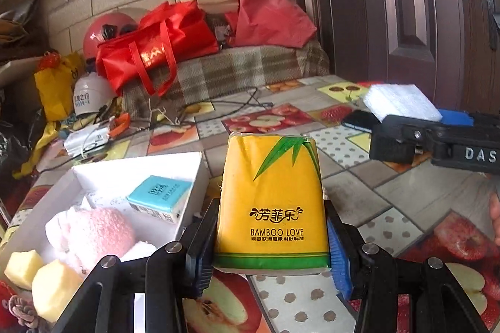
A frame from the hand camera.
Report the point-to-point distance between the yellow tissue pack at pixel column 272, row 230 and the teal tissue pack at pixel column 159, row 196. Give it in cm.
=> 17.1 centimeters
Give your best guess for how wide the yellow tissue pack at pixel column 272, row 230 is. Give it in cm.
=> 4.6 centimeters
Which is the closer of the two, the white box at pixel column 107, row 181 or the yellow tissue pack at pixel column 272, row 230?
=> The yellow tissue pack
